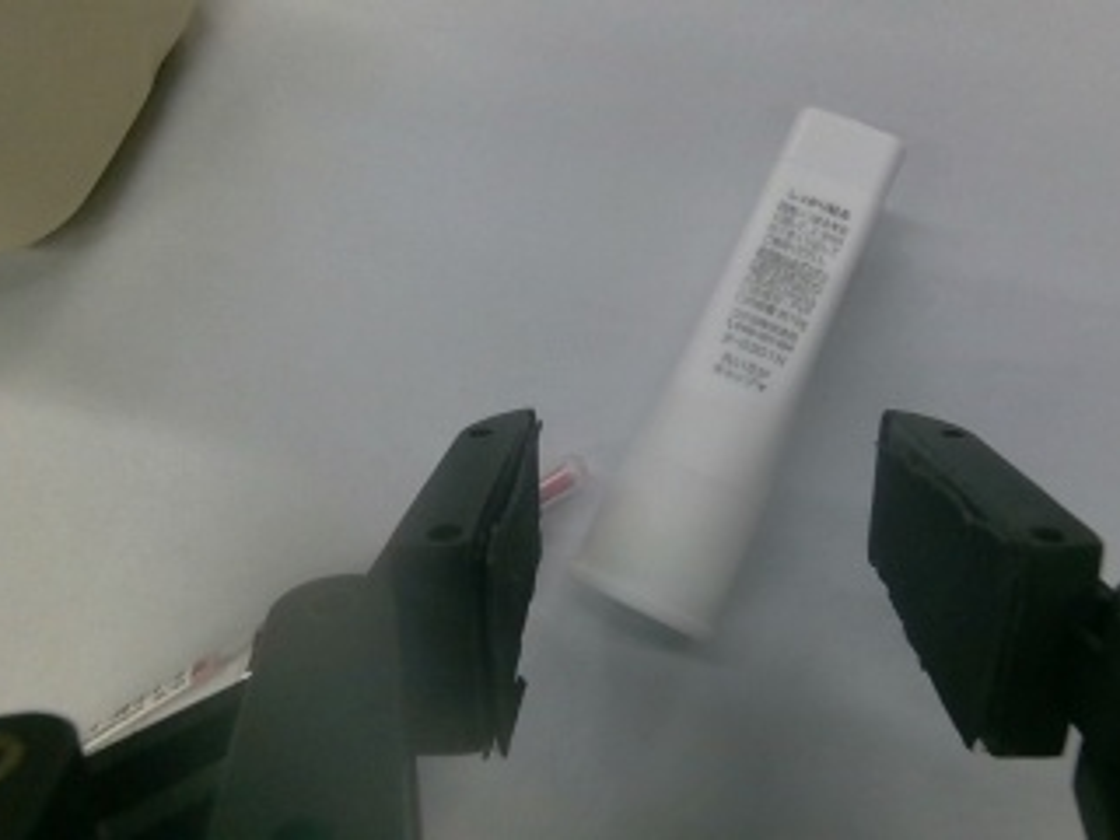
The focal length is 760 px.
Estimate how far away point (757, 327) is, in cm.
12.0
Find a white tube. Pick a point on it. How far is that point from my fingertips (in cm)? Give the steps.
Where the fingertips would meet: pixel (698, 477), depth ≈ 11.2 cm
White tube: pixel (743, 365), depth ≈ 11.9 cm
Ahead = object depth − fingertip depth = 11.9 − 11.2 = 0.7 cm
Right of the fingertips ≈ 0.8 cm
Down from the fingertips ≈ -1.7 cm
Total distance = √(ahead² + right² + down²) = √(0.7² + 0.8² + (-1.7)²) = 2.0 cm
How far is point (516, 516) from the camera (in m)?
0.081
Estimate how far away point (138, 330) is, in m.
0.147
